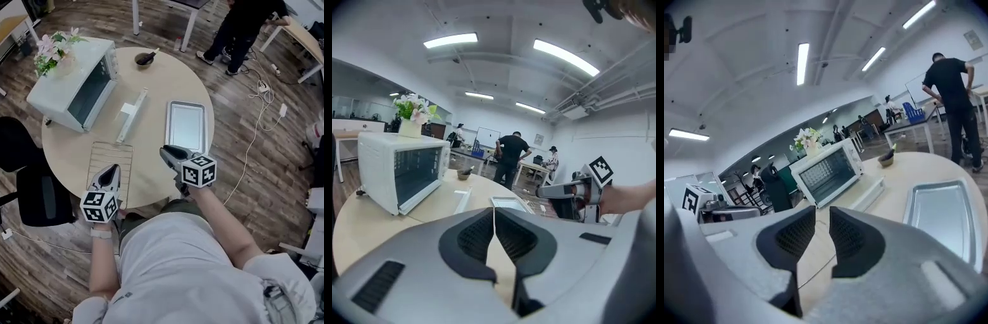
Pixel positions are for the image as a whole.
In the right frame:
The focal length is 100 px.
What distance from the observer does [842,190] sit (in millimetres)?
547

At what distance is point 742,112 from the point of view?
2417mm

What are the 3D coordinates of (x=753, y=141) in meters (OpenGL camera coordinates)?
(-2.502, 0.700, -2.788)

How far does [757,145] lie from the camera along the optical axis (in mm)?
2854

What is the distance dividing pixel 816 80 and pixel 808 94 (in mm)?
682

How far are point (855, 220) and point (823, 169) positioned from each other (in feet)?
2.41

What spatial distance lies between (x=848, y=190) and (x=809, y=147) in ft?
1.20

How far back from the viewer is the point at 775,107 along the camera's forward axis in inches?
112.92

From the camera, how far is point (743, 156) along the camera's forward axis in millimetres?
2708

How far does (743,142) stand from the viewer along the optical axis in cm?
265.5

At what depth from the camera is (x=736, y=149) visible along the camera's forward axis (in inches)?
101.98

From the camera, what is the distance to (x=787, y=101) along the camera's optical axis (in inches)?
117.88

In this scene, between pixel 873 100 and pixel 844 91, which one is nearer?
pixel 844 91

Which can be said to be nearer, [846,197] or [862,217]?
[862,217]

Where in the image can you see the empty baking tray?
[941, 215]

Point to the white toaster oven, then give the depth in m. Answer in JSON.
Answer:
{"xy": [826, 170], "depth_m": 0.812}

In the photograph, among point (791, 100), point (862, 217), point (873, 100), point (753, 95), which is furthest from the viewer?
point (873, 100)

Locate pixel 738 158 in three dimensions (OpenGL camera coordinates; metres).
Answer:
(-3.080, 0.103, -2.652)

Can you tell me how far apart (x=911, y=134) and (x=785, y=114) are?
14.417 feet
